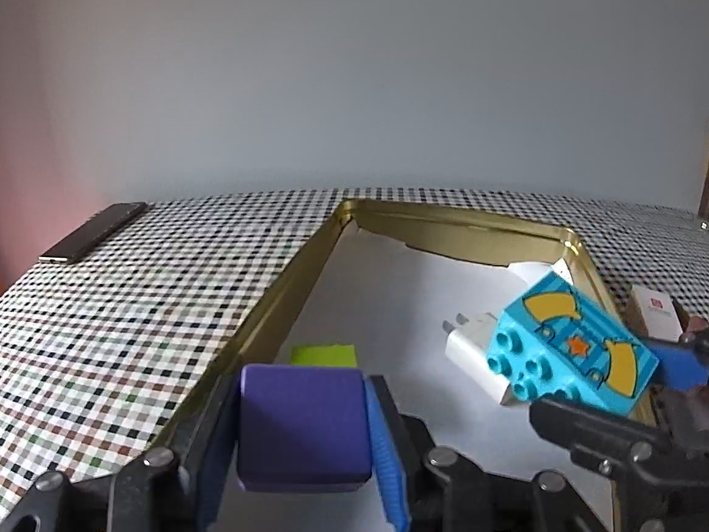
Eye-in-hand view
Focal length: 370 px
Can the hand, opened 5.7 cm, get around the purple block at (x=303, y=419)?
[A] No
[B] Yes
[B] Yes
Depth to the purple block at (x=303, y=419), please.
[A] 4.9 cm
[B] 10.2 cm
[B] 10.2 cm
